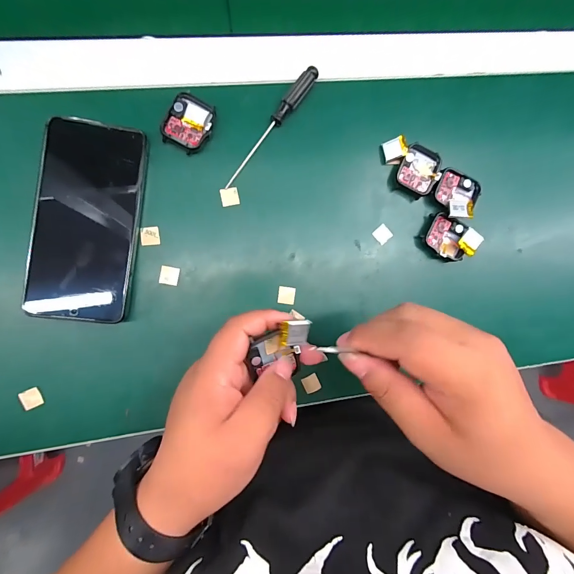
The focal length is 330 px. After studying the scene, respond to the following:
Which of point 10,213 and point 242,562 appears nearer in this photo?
point 242,562

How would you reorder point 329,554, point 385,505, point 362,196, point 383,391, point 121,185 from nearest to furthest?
point 383,391 → point 329,554 → point 385,505 → point 121,185 → point 362,196

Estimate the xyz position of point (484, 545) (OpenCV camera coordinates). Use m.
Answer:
(0.126, 0.165, 0.209)

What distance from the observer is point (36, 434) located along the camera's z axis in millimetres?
277

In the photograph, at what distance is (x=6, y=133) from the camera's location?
10.88 inches

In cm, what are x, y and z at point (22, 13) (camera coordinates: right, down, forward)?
(-40.7, -42.2, 50.5)

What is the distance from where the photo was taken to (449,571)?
0.642 feet

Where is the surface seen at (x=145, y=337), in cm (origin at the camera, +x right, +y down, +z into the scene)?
(-12.4, 4.5, 28.8)

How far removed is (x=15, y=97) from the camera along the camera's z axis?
27.3cm

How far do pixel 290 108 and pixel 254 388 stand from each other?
0.789 feet

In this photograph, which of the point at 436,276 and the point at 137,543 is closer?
the point at 137,543

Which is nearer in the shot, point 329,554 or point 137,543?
point 137,543

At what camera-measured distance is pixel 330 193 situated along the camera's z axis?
0.308m

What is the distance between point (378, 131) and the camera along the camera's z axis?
320mm

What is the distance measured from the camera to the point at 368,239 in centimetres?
31.3

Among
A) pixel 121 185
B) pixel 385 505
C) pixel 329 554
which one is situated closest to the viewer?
pixel 329 554

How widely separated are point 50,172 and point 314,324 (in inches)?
10.11

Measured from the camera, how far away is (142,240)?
0.284 m

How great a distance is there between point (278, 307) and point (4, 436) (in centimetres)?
25.3

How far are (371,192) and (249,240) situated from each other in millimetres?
127

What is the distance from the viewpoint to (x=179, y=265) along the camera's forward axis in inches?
11.45

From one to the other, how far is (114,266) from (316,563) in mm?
263

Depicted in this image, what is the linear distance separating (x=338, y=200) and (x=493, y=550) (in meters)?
0.279
